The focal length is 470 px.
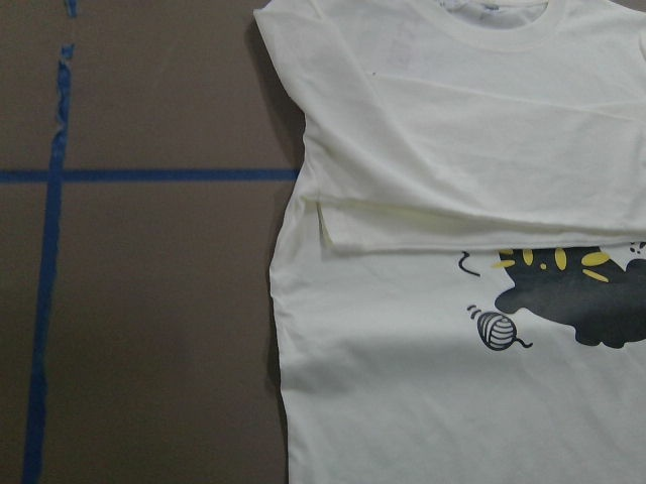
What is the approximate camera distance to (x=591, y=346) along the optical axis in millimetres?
366

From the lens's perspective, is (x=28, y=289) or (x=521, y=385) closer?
(x=28, y=289)

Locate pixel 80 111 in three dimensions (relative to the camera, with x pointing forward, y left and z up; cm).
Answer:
(34.3, 17.8, 9.8)

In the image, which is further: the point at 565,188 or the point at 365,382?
the point at 565,188

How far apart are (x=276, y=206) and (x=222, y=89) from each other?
0.354ft

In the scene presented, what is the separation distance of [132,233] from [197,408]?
0.410 feet

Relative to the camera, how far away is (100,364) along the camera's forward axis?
290 mm

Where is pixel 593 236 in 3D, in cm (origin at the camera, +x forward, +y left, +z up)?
(40.1, -23.1, 0.7)

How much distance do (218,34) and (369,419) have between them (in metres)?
0.33

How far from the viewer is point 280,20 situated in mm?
406

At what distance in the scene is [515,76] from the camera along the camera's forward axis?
1.469ft

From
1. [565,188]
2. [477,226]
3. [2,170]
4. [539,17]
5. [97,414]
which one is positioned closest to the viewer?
[97,414]

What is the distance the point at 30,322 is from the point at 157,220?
10.0cm

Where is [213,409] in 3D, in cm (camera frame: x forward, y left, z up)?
(29.6, 6.9, -10.4)

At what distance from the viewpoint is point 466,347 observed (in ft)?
1.12

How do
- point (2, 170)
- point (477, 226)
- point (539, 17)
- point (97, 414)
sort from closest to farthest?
point (97, 414), point (2, 170), point (477, 226), point (539, 17)

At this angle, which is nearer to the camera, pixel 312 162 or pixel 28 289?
pixel 28 289

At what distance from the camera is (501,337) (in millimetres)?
348

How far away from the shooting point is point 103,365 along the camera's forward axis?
0.29 metres

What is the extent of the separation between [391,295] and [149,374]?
0.561 feet

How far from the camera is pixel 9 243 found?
30.2 cm

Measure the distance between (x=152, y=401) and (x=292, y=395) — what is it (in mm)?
87

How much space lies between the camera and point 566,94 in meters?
0.46
